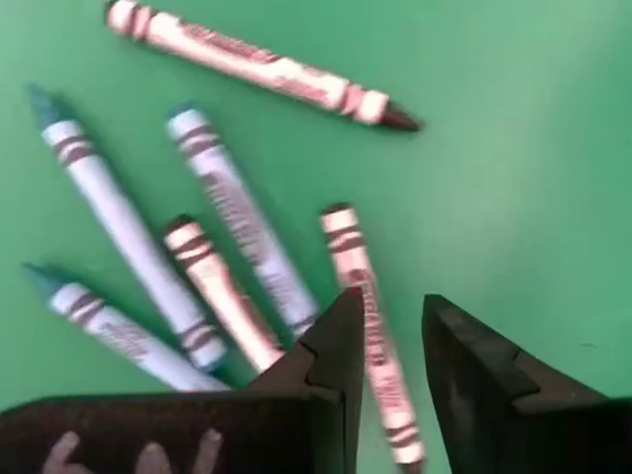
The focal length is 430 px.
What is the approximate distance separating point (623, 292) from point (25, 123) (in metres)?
0.189

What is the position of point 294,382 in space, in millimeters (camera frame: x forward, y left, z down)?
(63, 3, 21)

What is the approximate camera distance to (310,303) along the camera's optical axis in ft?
0.417

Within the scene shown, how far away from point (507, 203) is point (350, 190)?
0.163 feet

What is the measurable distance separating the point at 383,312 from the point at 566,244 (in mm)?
63

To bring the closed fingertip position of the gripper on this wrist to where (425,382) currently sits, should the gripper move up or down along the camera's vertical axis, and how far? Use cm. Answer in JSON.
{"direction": "down", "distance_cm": 2.7}

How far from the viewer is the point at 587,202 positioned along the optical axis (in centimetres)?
12.9

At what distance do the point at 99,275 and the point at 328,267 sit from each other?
0.067m

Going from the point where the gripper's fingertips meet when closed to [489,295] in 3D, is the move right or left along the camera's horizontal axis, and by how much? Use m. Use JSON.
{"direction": "right", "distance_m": 0.033}

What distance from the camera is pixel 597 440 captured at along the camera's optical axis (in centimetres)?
4.2

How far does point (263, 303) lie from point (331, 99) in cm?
6.3

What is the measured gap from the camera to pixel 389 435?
0.426 ft

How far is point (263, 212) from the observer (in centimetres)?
13.1

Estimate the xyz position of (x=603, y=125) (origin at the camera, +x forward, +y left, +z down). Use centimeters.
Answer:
(12.8, -9.2, -3.6)

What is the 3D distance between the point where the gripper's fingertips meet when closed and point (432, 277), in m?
0.028

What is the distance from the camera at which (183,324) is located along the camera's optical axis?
12.6cm

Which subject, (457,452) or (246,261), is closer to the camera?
(457,452)

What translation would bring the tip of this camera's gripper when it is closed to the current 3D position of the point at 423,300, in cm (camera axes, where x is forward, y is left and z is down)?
(2.4, -1.1, 0.1)

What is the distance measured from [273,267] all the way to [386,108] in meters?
0.057

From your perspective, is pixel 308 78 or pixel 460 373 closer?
pixel 460 373

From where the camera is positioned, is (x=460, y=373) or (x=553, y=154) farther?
(x=553, y=154)

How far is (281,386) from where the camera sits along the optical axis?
62mm

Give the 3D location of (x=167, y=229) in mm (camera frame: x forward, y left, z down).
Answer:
(127, 42, -2)

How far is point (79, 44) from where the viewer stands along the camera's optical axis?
0.423 feet

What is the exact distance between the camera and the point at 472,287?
5.15 inches
